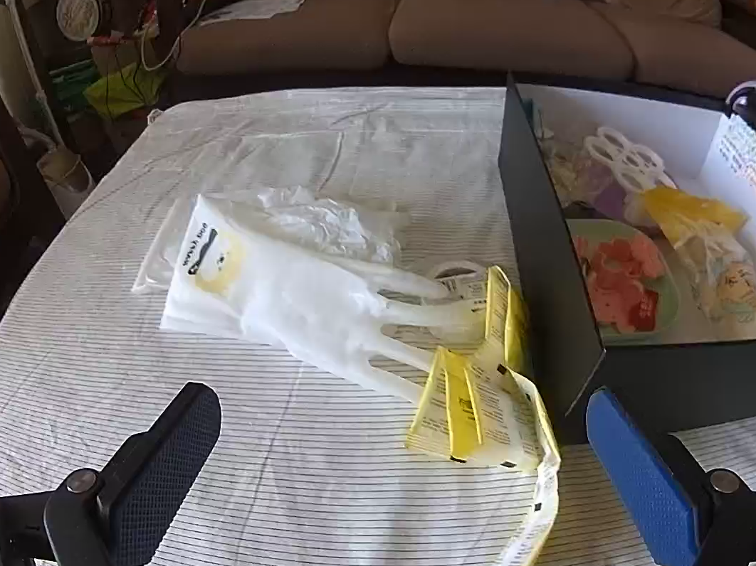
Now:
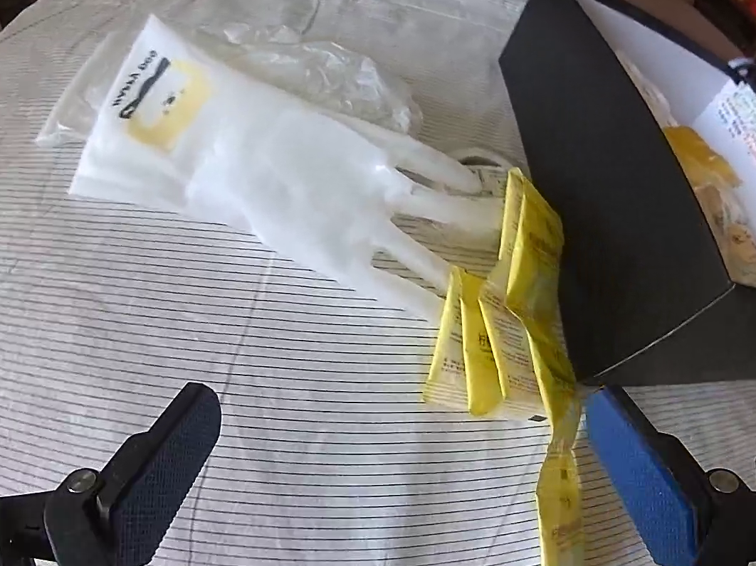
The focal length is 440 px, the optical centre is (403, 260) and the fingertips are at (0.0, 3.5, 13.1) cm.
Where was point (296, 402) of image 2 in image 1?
[315, 463]
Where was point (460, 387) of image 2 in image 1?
[443, 440]
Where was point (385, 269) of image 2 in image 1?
[378, 366]
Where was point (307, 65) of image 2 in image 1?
[312, 222]
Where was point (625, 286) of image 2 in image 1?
[560, 359]
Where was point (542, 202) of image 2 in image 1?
[520, 290]
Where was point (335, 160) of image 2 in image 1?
[334, 293]
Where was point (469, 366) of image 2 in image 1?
[451, 423]
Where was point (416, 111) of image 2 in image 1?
[394, 243]
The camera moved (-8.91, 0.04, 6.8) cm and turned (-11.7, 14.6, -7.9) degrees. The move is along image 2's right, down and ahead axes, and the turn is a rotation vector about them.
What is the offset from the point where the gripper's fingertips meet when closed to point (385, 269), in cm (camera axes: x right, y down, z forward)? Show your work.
Match in image 1: (378, 366)
Lens distortion: small
With the camera's turn undone = (378, 366) rotated by (11.7, -14.6, 7.9) degrees = (255, 265)
Shift in x = 255 - 385 = -130 px
Pixels from centre = 255 - 403 = -148 px
Depth = (focal length * move right - pixels from centre * move ahead) / shift = (440 * (-8.91) - (-148) * 6.8) / (-130) = (-3920.4 - (-1006.4)) / (-130) = -2914 / (-130) = 22.4 cm
Right of the camera = (x - centre x) * depth / focal length = (385 - 403) * 22.4 / 440 = -0.9 cm
Down from the camera = (y - centre y) * depth / focal length = (269 - 260) * 22.4 / 440 = 0.5 cm
From the fingertips = (right, down, depth) - fingertips = (-0.9, 0.5, 22.4) - (0.0, 3.5, 13.1) = (-0.9, -3.0, 9.3) cm
If I closed now, would that point be between the fingertips? no
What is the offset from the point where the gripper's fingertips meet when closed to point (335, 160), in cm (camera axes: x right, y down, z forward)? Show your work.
Match in image 1: (334, 293)
Lens distortion: small
With the camera's turn undone = (334, 293) rotated by (11.7, -14.6, 7.9) degrees = (213, 183)
Shift in x = 213 - 335 = -122 px
Pixels from centre = 213 - 403 = -190 px
Depth = (focal length * move right - pixels from centre * move ahead) / shift = (440 * (-8.91) - (-190) * 6.8) / (-122) = (-3920.4 - (-1292)) / (-122) = -2628.4 / (-122) = 21.5 cm
Right of the camera: about -3.4 cm
Down from the camera: about -5.1 cm
From the fingertips = (right, down, depth) - fingertips = (-3.4, -5.1, 21.5) - (0.0, 3.5, 13.1) = (-3.4, -8.6, 8.4) cm
If I closed now, would that point be between the fingertips? no
